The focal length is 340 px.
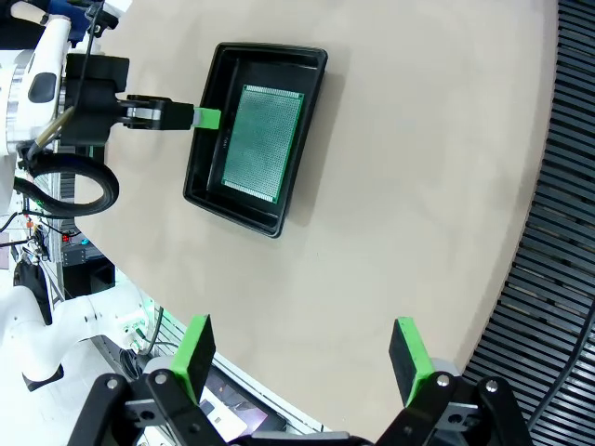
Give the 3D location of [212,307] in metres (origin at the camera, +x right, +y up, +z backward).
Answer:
(-0.119, -0.106, -0.448)

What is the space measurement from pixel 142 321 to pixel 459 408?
2.934ft

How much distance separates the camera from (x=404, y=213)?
281 millimetres

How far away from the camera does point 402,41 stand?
0.258m

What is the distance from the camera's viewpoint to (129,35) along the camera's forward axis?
0.531 meters

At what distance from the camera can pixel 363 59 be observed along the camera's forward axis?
0.924 feet

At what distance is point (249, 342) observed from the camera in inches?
16.27

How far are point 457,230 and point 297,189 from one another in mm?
166

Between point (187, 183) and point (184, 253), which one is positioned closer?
point (187, 183)

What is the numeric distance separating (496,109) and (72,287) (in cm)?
298.4

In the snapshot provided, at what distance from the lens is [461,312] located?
0.847 feet

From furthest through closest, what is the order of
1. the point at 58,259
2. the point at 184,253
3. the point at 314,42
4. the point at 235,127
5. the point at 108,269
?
the point at 108,269
the point at 58,259
the point at 184,253
the point at 235,127
the point at 314,42

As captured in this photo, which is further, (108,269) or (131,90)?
(108,269)

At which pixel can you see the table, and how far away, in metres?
(400, 185), 0.280 metres

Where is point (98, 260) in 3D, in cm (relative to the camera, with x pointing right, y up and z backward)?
(-169.0, -24.5, -246.9)

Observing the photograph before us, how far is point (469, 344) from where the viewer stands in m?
0.256

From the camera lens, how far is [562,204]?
0.185 m

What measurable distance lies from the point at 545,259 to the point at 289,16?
0.349 metres
